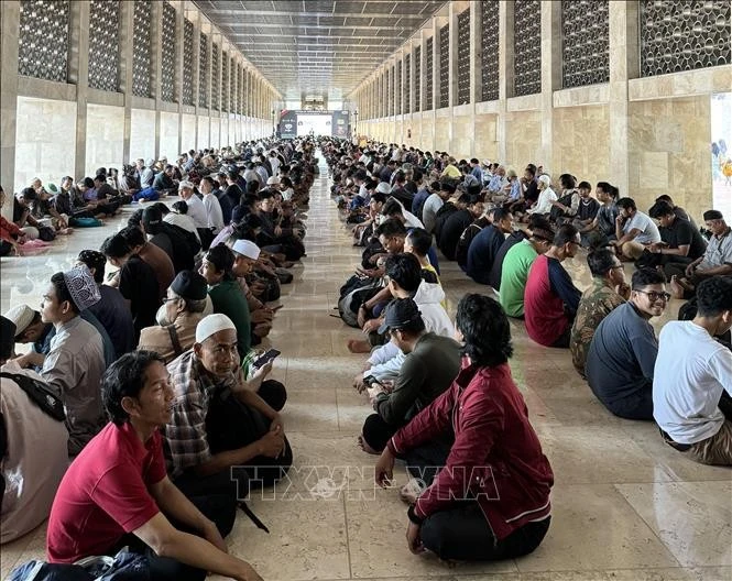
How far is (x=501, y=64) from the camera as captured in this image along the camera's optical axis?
706 inches

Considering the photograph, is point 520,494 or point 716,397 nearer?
point 520,494

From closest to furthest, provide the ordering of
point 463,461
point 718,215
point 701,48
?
1. point 463,461
2. point 718,215
3. point 701,48

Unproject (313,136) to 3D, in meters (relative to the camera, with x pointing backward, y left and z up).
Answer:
(-66.56, 5.11, 14.84)

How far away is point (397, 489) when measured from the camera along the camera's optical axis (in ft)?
11.9

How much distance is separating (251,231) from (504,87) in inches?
475

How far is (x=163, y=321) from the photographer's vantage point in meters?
4.20

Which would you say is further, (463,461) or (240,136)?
(240,136)

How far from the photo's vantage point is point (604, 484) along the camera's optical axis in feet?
12.1

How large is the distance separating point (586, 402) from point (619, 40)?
27.8 ft

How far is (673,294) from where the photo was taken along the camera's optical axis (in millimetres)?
7832

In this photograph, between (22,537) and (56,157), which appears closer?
(22,537)

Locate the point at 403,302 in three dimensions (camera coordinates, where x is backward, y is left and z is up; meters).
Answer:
(-3.54, -0.19, -0.06)

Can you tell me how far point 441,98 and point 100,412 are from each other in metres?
24.7

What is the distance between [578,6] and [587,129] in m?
2.44

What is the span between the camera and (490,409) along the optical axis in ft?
8.57

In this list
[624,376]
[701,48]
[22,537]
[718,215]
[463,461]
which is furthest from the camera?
[701,48]

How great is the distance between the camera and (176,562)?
7.78 ft

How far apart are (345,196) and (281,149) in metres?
15.0

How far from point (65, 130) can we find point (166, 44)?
10.3 metres

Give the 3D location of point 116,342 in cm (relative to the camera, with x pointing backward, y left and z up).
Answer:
(-447, 162, -34)

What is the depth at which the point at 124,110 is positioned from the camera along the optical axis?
1895 cm

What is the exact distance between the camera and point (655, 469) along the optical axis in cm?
386
